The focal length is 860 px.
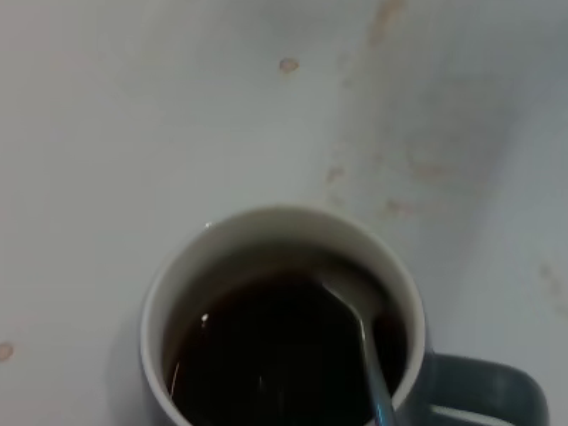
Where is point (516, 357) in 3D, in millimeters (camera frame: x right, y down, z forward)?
(84, 53, 324)

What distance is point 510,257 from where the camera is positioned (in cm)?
34.4

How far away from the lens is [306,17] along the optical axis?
416 millimetres

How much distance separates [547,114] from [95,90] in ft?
0.663

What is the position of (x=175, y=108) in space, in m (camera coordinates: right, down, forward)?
(-0.050, -0.048, 0.395)

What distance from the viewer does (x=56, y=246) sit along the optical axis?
0.363 metres

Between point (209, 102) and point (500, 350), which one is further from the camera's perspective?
point (209, 102)

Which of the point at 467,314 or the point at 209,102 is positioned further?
the point at 209,102

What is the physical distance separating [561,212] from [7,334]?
22.6cm

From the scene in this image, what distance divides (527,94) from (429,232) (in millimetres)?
81

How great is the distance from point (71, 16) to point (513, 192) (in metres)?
0.230

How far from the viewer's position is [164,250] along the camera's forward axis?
357 millimetres

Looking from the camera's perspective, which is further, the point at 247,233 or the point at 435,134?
the point at 435,134

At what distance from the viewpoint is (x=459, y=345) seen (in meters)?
0.328

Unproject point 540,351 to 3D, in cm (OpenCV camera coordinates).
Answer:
(9.3, 5.0, 32.4)

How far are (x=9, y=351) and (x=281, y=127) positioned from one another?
15.0 cm

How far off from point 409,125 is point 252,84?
0.075 m

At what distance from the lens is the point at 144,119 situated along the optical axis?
0.393m

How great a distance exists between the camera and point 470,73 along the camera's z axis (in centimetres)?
39.1

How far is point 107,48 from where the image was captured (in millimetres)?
417

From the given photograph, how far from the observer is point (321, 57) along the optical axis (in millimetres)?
403
